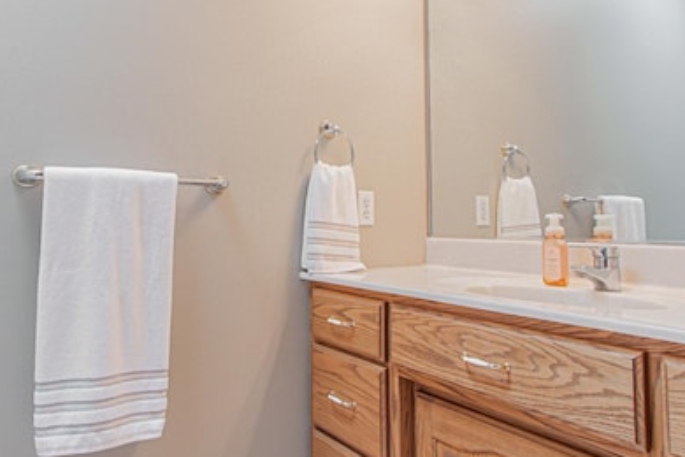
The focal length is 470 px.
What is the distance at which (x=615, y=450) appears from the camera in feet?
2.72

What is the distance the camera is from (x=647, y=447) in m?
0.79

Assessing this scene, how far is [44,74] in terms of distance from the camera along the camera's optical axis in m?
0.99

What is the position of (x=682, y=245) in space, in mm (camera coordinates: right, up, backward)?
(780, -31, -1277)

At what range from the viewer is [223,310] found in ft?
4.24

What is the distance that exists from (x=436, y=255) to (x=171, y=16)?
1184mm

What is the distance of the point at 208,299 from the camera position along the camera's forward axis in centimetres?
126

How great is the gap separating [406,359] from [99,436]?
717 millimetres

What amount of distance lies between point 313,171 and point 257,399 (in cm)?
69

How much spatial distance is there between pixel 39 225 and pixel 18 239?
5cm

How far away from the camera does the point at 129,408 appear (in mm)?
1055

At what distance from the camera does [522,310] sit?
91 cm

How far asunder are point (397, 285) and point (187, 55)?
831 mm

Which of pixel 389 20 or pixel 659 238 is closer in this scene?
pixel 659 238

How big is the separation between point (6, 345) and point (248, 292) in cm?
62

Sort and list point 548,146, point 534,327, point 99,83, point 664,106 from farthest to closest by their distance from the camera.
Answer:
point 548,146 > point 664,106 > point 99,83 > point 534,327

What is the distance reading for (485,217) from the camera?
1672 mm

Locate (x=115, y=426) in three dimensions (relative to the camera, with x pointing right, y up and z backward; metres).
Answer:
(-0.53, -0.45, -1.03)

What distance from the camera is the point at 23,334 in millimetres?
983

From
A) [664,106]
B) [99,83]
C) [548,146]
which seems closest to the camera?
[99,83]

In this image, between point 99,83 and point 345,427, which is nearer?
point 99,83

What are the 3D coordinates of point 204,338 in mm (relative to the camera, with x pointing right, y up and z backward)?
(-388, -300, -1258)
